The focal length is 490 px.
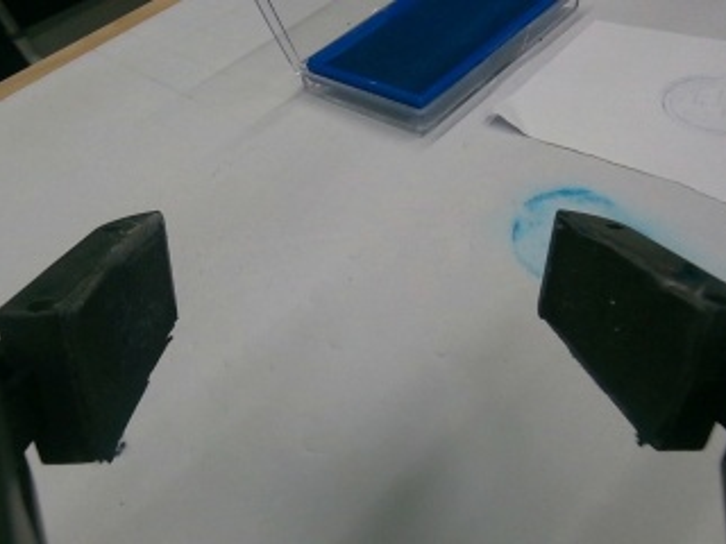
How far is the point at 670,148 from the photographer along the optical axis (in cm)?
20.2

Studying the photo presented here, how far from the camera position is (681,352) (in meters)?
0.074

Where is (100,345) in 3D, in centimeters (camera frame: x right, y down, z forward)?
(-4.1, 1.2, 7.4)

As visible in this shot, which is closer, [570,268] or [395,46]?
[570,268]

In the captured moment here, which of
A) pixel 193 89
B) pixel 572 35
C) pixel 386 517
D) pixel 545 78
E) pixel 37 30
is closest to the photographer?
pixel 386 517

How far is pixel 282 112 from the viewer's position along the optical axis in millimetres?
269

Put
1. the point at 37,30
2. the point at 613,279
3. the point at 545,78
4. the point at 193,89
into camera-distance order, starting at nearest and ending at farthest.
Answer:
the point at 613,279 → the point at 545,78 → the point at 193,89 → the point at 37,30

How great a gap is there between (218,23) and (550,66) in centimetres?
25.0

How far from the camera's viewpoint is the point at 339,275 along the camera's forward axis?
0.616 feet

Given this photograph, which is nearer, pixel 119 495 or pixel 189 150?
pixel 119 495

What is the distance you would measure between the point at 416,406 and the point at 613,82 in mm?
184

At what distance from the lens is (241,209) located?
222 millimetres

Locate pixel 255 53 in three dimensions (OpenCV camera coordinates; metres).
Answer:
(-0.073, -0.147, 0.324)

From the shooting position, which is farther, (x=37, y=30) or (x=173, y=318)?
(x=37, y=30)

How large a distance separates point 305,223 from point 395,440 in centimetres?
10.2

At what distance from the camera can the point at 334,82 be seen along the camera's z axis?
0.256 meters

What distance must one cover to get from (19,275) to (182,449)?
134 millimetres

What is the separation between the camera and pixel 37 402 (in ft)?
0.225

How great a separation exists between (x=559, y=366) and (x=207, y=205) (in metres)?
0.165

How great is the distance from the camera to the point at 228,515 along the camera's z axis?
13.7 centimetres

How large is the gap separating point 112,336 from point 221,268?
0.124 metres

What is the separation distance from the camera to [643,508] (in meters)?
0.125

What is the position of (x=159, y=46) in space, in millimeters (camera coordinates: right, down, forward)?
(-154, -171, 360)
